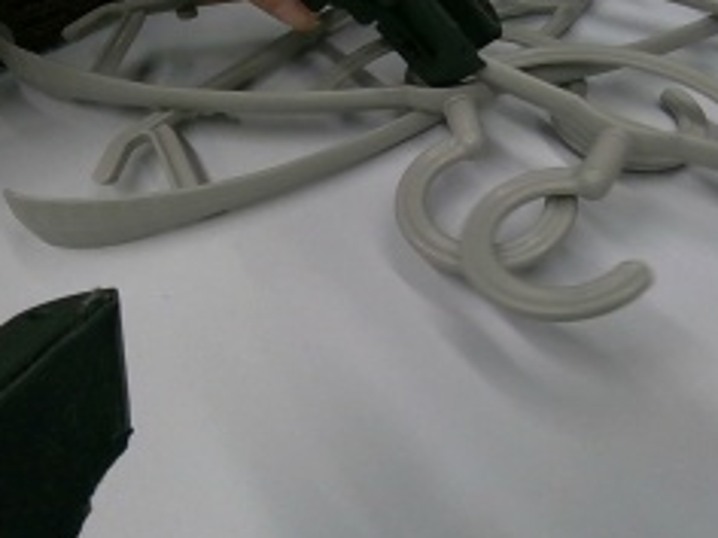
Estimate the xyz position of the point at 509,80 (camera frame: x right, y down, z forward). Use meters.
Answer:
(0.062, -0.078, 0.269)

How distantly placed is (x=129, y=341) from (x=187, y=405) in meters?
0.04

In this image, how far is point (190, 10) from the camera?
359 millimetres

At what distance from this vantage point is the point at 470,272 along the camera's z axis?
0.731ft

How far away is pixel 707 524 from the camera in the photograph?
18.0 centimetres

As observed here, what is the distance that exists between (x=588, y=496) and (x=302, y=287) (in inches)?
4.70

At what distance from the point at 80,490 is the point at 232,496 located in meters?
0.13

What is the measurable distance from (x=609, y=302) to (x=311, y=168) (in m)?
0.13

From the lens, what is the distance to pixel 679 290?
227 mm

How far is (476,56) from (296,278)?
0.11 metres

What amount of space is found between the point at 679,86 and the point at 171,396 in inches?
9.92

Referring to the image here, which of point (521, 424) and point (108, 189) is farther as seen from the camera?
point (108, 189)

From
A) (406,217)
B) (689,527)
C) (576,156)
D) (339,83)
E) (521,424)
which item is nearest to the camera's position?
(689,527)

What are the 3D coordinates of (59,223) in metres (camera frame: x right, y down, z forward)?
(-0.118, -0.018, 0.263)

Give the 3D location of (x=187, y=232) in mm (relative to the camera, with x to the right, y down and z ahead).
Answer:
(-69, -15, 269)

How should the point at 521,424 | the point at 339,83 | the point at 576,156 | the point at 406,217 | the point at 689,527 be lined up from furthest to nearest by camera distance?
1. the point at 339,83
2. the point at 576,156
3. the point at 406,217
4. the point at 521,424
5. the point at 689,527

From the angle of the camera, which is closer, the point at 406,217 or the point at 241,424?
the point at 241,424

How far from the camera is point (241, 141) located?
0.30 meters

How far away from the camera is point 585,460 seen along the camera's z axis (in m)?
0.20

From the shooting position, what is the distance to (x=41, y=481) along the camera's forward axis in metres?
0.07

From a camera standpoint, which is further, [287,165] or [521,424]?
[287,165]

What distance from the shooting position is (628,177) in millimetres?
261

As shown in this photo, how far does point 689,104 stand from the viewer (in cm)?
27.9
